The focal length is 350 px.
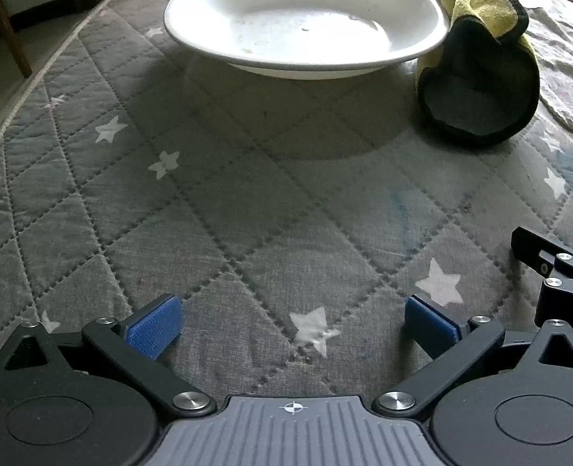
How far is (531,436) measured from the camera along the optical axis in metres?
0.043

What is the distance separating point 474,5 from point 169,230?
0.283m

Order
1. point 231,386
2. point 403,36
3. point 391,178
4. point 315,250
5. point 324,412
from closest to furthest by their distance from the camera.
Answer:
point 324,412, point 231,386, point 315,250, point 391,178, point 403,36

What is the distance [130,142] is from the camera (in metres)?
0.205

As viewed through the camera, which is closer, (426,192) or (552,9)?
(426,192)

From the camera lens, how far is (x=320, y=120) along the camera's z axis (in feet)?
0.691

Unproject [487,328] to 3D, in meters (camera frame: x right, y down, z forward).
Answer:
(0.056, 0.028, 0.085)

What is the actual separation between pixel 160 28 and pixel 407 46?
223 mm

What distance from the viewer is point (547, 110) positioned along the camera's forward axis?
0.738 feet

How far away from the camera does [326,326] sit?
0.497 feet

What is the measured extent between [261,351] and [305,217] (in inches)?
2.78

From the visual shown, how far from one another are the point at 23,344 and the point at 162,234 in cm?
10.5

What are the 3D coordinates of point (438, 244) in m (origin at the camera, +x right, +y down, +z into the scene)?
(0.078, 0.007, 0.169)

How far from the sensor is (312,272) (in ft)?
0.538

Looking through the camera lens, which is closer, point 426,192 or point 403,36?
point 426,192

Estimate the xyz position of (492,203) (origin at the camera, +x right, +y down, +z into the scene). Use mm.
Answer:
(122, -16, 181)

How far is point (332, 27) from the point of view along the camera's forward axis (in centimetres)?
26.0

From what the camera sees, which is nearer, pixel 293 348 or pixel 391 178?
pixel 293 348

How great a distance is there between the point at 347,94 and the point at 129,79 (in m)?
0.168

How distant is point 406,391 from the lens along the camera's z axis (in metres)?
0.065

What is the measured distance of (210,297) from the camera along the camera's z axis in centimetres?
15.8

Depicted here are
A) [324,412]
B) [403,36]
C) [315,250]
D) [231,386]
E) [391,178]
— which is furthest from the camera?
[403,36]
